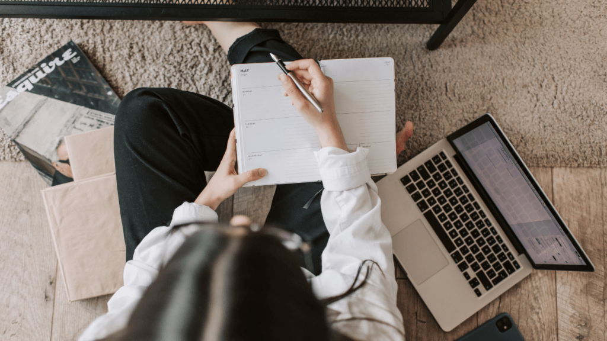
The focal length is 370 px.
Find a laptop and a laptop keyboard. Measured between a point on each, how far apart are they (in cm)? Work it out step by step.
Laptop: pixel (472, 222), depth ≈ 70.9 cm
Laptop keyboard: pixel (460, 223), depth ≈ 71.0 cm
Difference across the image ≈ 2.2 cm
Depth difference = 71.0 - 70.9 = 0.1 cm
Distance = sqrt(difference across the image^2 + depth difference^2) = sqrt(2.2^2 + 0.1^2) = 2.2 cm
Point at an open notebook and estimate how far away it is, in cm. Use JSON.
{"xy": [295, 135], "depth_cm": 58.3}
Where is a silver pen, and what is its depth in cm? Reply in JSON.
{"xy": [298, 83], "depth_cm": 54.5}
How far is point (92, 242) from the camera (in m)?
0.716
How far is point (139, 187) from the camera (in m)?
0.616
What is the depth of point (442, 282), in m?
0.702
